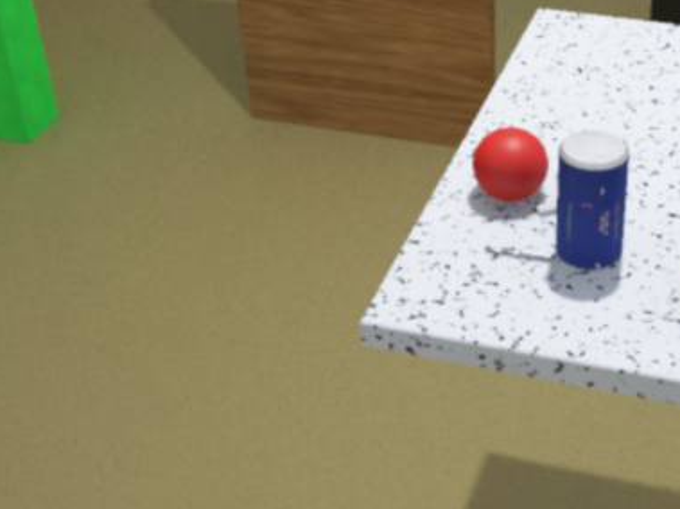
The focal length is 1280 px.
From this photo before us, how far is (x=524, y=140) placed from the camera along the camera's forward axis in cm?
127.1

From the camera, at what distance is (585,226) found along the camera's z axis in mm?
1173

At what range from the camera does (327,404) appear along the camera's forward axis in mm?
2351

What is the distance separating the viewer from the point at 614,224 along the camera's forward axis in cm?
117.6

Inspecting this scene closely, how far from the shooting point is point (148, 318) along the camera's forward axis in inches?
102.12

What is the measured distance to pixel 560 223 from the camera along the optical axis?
1194 mm

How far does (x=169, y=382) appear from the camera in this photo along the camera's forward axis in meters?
2.434

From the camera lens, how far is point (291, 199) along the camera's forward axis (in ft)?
9.502

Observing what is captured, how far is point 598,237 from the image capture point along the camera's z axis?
46.39 inches

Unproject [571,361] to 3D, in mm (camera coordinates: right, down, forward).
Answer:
(203, 94, 1108)
